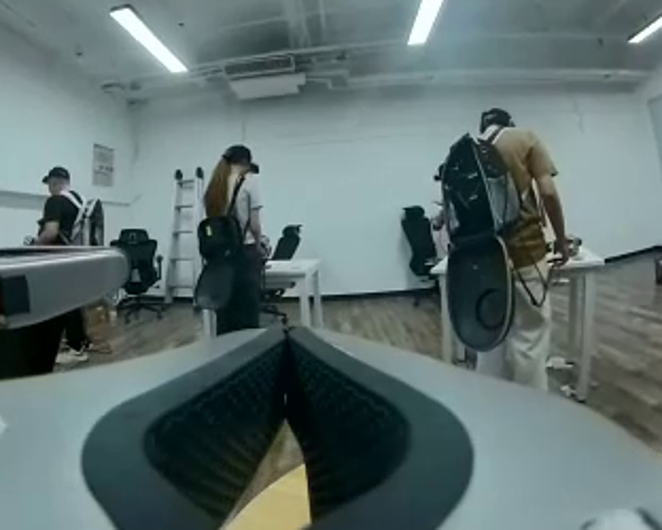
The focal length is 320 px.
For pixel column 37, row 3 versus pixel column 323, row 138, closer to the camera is pixel column 37, row 3.
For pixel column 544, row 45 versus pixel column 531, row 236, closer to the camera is pixel column 531, row 236.
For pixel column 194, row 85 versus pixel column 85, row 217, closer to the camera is pixel column 85, row 217.
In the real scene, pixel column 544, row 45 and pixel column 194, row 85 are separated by 5.09 m, point to point.
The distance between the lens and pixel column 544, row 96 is 3.65 m.
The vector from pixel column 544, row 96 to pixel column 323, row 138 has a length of 3.16 m.
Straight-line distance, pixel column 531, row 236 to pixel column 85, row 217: 2.92 m.
